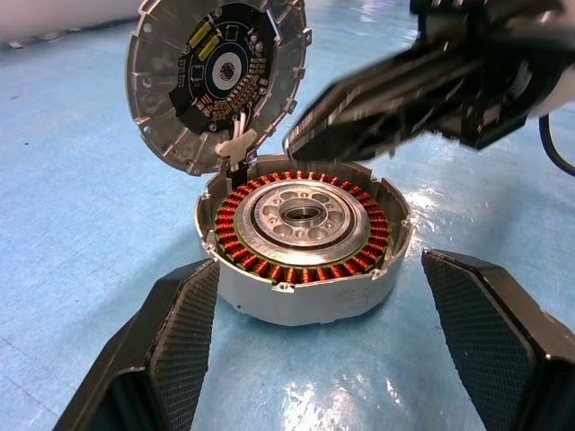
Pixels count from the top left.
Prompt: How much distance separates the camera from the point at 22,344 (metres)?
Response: Depth: 0.132m.

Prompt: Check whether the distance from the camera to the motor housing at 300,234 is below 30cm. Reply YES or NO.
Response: YES.

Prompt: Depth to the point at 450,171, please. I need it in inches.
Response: Approximately 9.1in.

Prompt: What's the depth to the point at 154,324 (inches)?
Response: The point at 154,324 sits about 2.6in away.

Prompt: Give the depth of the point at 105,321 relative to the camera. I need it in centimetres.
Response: It's about 14.0cm away.

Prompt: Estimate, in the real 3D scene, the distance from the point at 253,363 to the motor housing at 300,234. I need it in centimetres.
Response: Close to 5.3cm.

